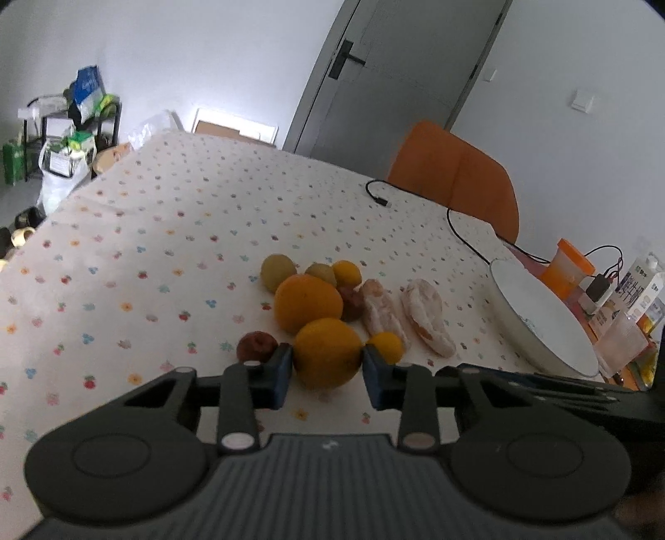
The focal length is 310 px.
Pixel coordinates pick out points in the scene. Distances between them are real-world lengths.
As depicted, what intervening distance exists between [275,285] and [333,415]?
0.097m

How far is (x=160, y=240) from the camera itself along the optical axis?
21.2 cm

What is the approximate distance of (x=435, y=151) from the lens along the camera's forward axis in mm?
726

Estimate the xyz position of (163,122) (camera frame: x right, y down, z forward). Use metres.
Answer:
(-0.803, -0.747, 1.189)

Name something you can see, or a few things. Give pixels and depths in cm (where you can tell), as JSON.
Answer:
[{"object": "orange chair", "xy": [452, 174], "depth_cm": 77.7}, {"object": "small red fruit", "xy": [257, 345], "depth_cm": 15.4}, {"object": "small yellow-orange fruit", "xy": [384, 347]}, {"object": "black cable", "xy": [381, 201]}, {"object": "table", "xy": [187, 233], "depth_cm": 23.1}]

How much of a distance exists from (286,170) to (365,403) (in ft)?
1.133

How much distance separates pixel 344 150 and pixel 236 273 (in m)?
1.591

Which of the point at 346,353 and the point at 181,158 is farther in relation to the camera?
the point at 181,158

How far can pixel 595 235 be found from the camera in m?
0.760

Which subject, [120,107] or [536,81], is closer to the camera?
[536,81]

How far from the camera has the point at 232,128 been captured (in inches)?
57.01

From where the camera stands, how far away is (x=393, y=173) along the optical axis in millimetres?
680

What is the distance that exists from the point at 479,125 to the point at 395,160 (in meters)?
1.096

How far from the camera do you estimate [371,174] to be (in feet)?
5.705

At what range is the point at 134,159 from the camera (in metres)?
0.292

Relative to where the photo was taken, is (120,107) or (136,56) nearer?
(136,56)

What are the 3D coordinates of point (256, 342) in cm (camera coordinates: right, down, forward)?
(-3.9, 3.4, 15.6)

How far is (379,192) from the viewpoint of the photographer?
0.503 metres
